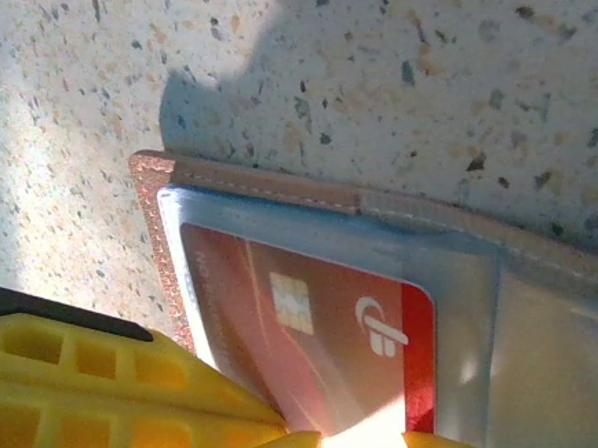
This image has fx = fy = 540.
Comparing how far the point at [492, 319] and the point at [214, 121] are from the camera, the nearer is the point at [492, 319].
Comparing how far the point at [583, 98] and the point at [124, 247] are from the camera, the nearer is the point at [583, 98].
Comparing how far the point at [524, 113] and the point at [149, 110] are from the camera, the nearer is the point at [524, 113].
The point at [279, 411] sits 112 millimetres from the camera.
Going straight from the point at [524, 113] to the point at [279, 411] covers 78 millimetres.
